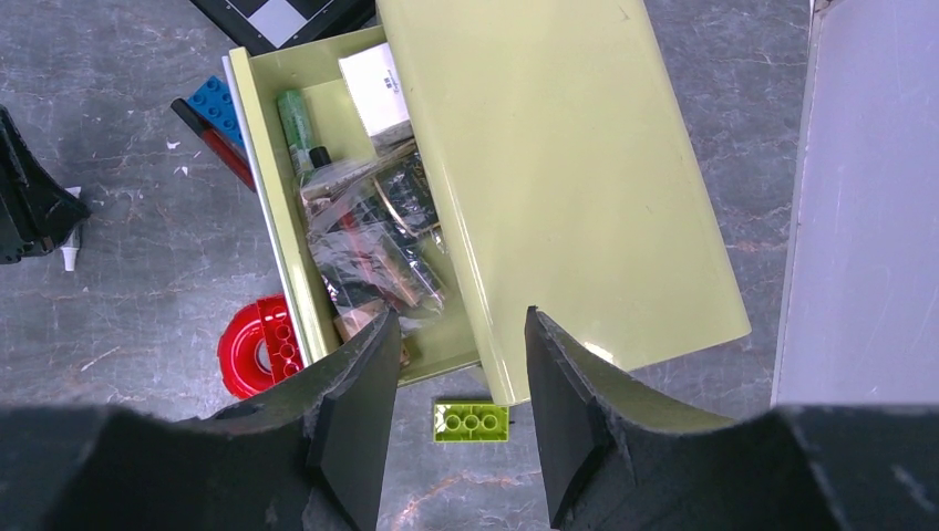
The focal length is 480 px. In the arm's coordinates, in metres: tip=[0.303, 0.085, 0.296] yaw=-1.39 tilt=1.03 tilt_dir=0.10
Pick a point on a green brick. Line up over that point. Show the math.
Green brick: at (467, 420)
Going straight down, the gripper lands at: (429, 328)
Gap right in the picture ~ 0.038 m
Gap up in the picture ~ -0.080 m
Picture right, in the arm's axes = (cos(yaw), sin(yaw)) = (cos(-1.39), sin(-1.39)) = (0.180, -0.984)
Picture up, in the arm's axes = (-sin(yaw), cos(yaw)) = (0.984, 0.180)
Move = gap right * picture right + gap up * picture up = 0.038 * (0.180, -0.984) + (-0.080) * (0.984, 0.180) = (-0.072, -0.052) m
Goal = tip + move = (0.303, 0.085) + (-0.072, -0.052) = (0.231, 0.033) m
Distance to move = sqrt((-0.072)**2 + (-0.052)**2) = 0.089 m
Lined up to begin with (within 0.02 m)? 0.089 >= 0.02, so no
